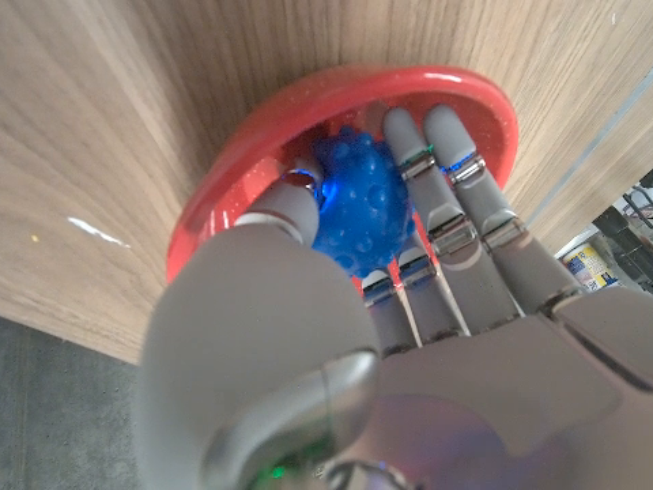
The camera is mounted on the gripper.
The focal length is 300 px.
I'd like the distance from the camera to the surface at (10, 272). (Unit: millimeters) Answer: 157
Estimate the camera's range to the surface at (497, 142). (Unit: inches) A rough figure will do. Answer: 5
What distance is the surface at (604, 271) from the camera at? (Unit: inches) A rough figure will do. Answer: 38
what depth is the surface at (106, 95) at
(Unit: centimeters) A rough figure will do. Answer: 11
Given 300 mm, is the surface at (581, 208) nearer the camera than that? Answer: No.
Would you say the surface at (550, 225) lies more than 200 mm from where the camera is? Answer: Yes.
